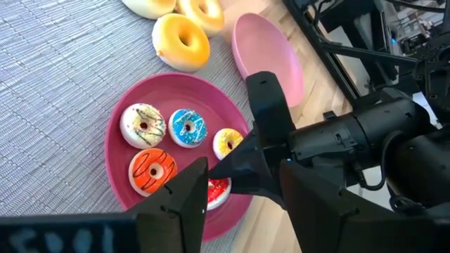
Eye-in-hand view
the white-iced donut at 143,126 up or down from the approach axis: Down.
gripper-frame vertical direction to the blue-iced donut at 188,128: Down.
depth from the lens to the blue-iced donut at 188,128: 28.6 centimetres.
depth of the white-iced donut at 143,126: 24.6 centimetres.
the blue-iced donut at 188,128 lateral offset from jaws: 5.9 centimetres to the left.
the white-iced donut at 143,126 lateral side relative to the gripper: Left.
